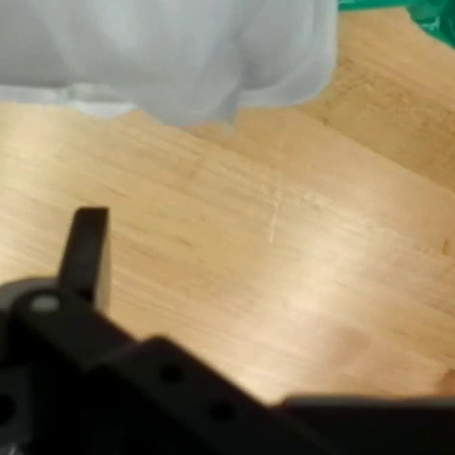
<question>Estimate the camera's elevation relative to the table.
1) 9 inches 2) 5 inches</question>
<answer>1) 9 inches</answer>
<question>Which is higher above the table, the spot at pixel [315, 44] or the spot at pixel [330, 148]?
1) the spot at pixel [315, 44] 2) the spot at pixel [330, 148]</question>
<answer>1) the spot at pixel [315, 44]</answer>
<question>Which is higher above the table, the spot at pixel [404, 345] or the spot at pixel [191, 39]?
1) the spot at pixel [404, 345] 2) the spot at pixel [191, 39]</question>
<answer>2) the spot at pixel [191, 39]</answer>
